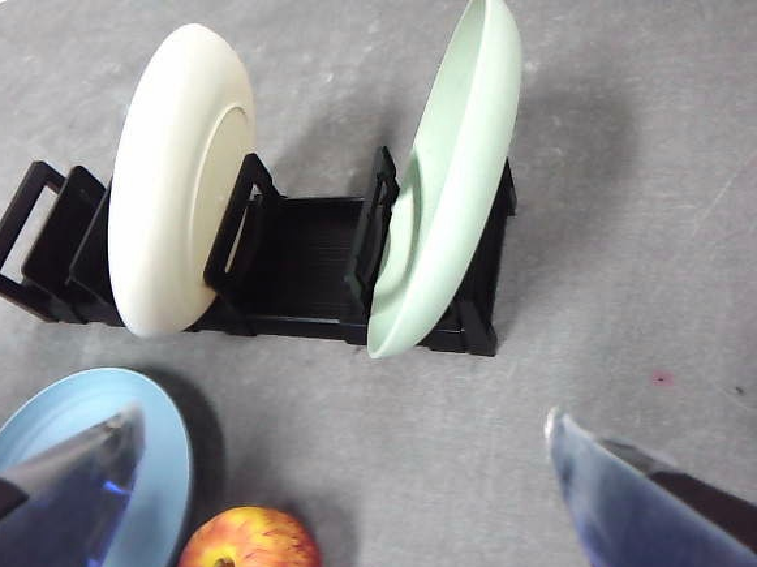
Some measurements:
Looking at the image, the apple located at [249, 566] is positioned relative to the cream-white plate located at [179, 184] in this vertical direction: down.
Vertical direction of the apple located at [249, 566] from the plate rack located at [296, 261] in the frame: down
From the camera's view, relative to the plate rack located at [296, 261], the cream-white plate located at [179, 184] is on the left.
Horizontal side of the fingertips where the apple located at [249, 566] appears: left
